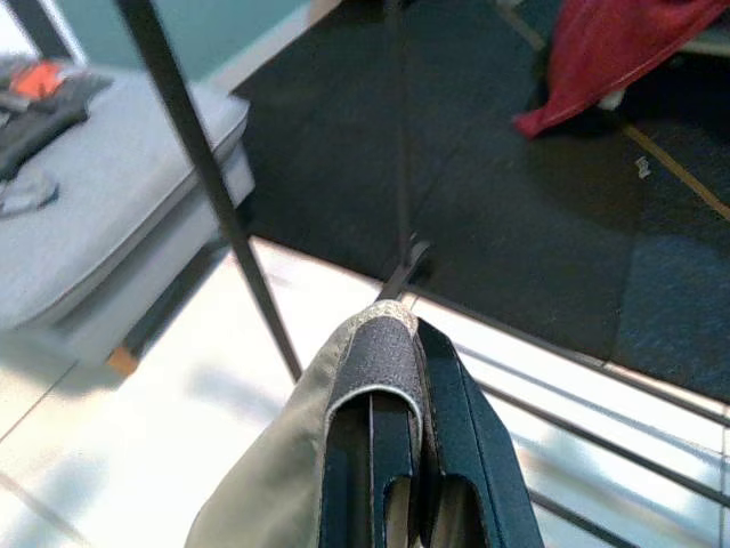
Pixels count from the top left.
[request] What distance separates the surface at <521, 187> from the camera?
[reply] Roughly 41.0 in.
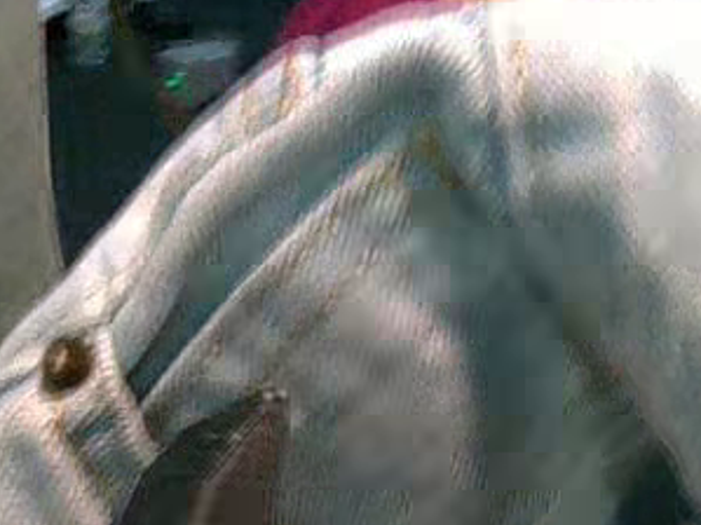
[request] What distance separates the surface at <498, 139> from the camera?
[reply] Roughly 3.9 in.
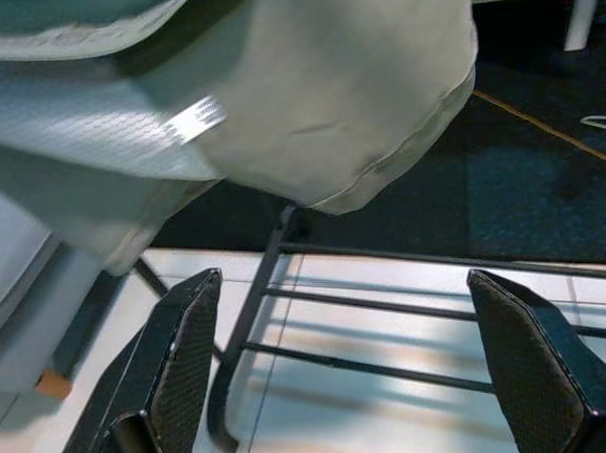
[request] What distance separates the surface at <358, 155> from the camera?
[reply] Roughly 10.2 in.
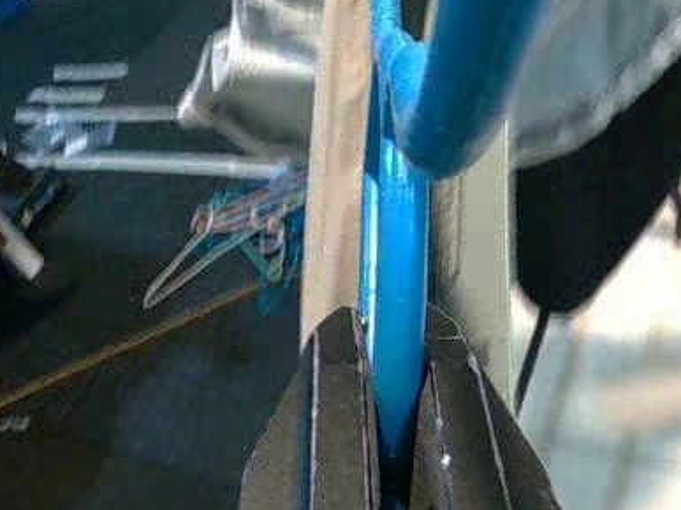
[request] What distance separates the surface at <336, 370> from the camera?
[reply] Roughly 3.3 in.
